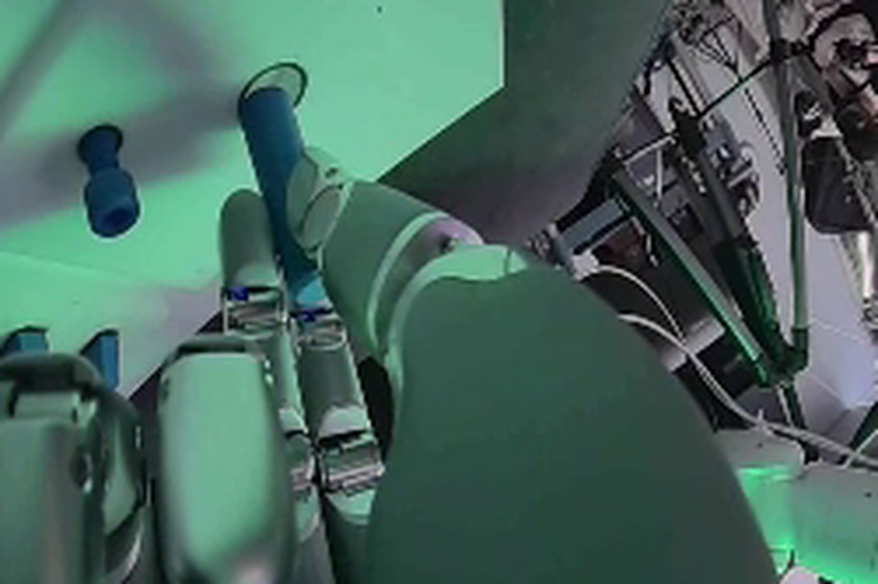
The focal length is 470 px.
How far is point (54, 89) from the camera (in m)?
0.079
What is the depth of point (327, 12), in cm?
12.0
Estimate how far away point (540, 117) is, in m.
0.291
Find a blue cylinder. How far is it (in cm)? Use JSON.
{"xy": [113, 204], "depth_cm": 9.6}
